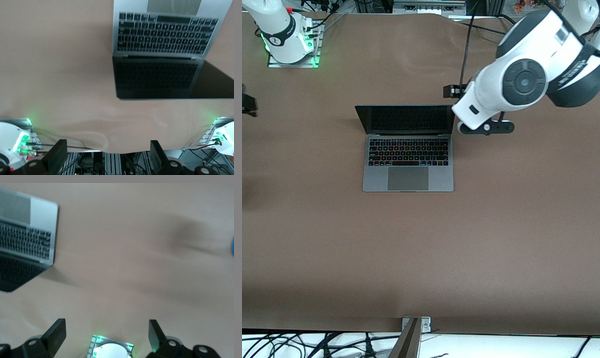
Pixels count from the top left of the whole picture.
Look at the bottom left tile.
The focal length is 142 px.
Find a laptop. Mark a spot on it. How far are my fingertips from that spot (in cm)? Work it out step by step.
Where the fingertips would meet: at (108, 322), depth ≈ 16.4 cm
Laptop: at (25, 241), depth ≈ 48.2 cm
Forward = object depth − fingertip depth = 48.2 − 16.4 = 31.8 cm
Right of the fingertips ≈ -30.6 cm
Down from the fingertips ≈ -16.2 cm
Total distance = √(forward² + right² + down²) = √(31.8² + (-30.6)² + (-16.2)²) = 47.0 cm
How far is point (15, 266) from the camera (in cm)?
45.8
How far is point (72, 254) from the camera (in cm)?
50.0
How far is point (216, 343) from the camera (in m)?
0.62
